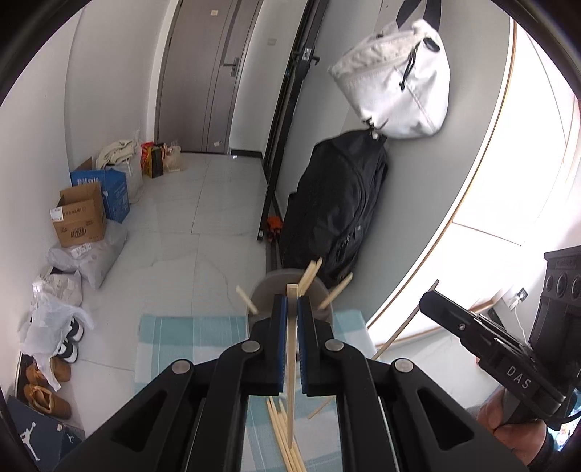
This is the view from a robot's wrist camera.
- What's the z-distance of the point at (441,265) from the camera in centimeters? No need to be exact. Just the number.
= 45
- What's the z-distance of the point at (435,115) from the camera in centimeters? No need to be exact. Just the number.
= 29
- What's the z-distance of the point at (268,154) from the camera in centimeters? No need to be exact. Just the number.
= 213
- What's the z-distance of the point at (377,224) from the camera in centimeters? No need to be exact. Just the number.
= 52
- What's the z-distance of the point at (102,227) from the camera in centimeters? No need to be exact. Just the number.
= 78
- What's the z-distance of the point at (344,336) from the camera in centimeters? No need to be exact. Just the number.
= 41
